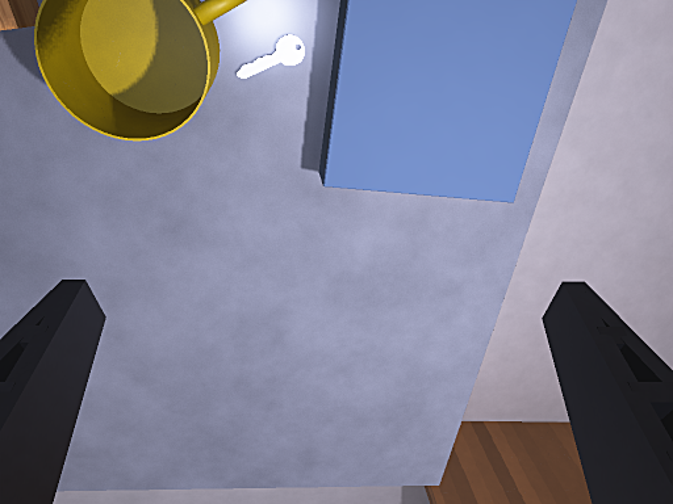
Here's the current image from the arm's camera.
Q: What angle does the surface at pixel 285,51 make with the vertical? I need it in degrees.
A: 90
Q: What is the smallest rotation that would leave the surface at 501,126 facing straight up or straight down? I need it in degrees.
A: 0
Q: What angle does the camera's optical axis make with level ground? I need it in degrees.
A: 62
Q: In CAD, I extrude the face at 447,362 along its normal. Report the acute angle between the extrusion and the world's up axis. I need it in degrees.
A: 0
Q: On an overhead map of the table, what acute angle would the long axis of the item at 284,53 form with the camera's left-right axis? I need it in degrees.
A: 31
